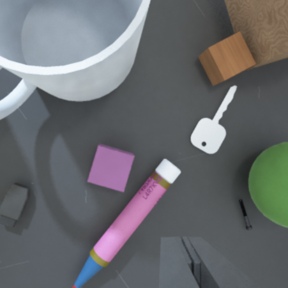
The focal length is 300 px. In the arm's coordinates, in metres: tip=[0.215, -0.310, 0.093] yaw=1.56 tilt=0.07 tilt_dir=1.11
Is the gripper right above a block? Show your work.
Block: at (111, 167)
Where the gripper would land: (155, 201)
Error right in the image ≈ -0.031 m
Error up in the image ≈ 0.027 m
Image right, in the arm's axes = (cos(yaw), sin(yaw)) = (cos(1.56), sin(1.56)) = (0.011, 1.000)
Image up, in the arm's axes = (-sin(yaw), cos(yaw)) = (-1.000, 0.011)
Move = error right · image right + error up · image up = -0.031 · (0.011, 1.000) + 0.027 · (-1.000, 0.011) = (-0.027, -0.031) m
Goal = tip + move = (0.215, -0.310) + (-0.027, -0.031) = (0.188, -0.341) m
Distance to move = √((-0.027)² + (-0.031)²) = 0.041 m
Lined up (within 0.02 m)? 0.041 ≥ 0.02, so no
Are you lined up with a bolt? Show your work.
Bolt: at (245, 215)
Where the gripper would land: (155, 201)
Error right in the image ≈ 0.073 m
Error up in the image ≈ -0.015 m
Image right, in the arm's axes = (cos(yaw), sin(yaw)) = (cos(1.56), sin(1.56)) = (0.011, 1.000)
Image up, in the arm's axes = (-sin(yaw), cos(yaw)) = (-1.000, 0.011)
Move = error right · image right + error up · image up = 0.073 · (0.011, 1.000) + (-0.015) · (-1.000, 0.011) = (0.016, 0.073) m
Goal = tip + move = (0.215, -0.310) + (0.016, 0.073) = (0.231, -0.237) m
Distance to move = √(0.016² + 0.073²) = 0.075 m
Lined up (within 0.02 m)? 0.075 ≥ 0.02, so no
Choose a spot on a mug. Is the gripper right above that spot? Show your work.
Mug: at (43, 37)
Where the gripper would land: (155, 201)
Error right in the image ≈ -0.081 m
Error up in the image ≈ 0.120 m
Image right, in the arm's axes = (cos(yaw), sin(yaw)) = (cos(1.56), sin(1.56)) = (0.011, 1.000)
Image up, in the arm's axes = (-sin(yaw), cos(yaw)) = (-1.000, 0.011)
Move = error right · image right + error up · image up = -0.081 · (0.011, 1.000) + 0.120 · (-1.000, 0.011) = (-0.121, -0.080) m
Goal = tip + move = (0.215, -0.310) + (-0.121, -0.080) = (0.094, -0.390) m
Distance to move = √((-0.121)² + (-0.080)²) = 0.145 m
Lined up (within 0.02 m)? 0.145 ≥ 0.02, so no
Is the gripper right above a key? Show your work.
Key: at (211, 127)
Where the gripper would land: (155, 201)
Error right in the image ≈ 0.045 m
Error up in the image ≈ 0.053 m
Image right, in the arm's axes = (cos(yaw), sin(yaw)) = (cos(1.56), sin(1.56)) = (0.011, 1.000)
Image up, in the arm's axes = (-sin(yaw), cos(yaw)) = (-1.000, 0.011)
Move = error right · image right + error up · image up = 0.045 · (0.011, 1.000) + 0.053 · (-1.000, 0.011) = (-0.053, 0.046) m
Goal = tip + move = (0.215, -0.310) + (-0.053, 0.046) = (0.162, -0.264) m
Distance to move = √((-0.053)² + 0.046²) = 0.070 m
Lined up (within 0.02 m)? 0.070 ≥ 0.02, so no
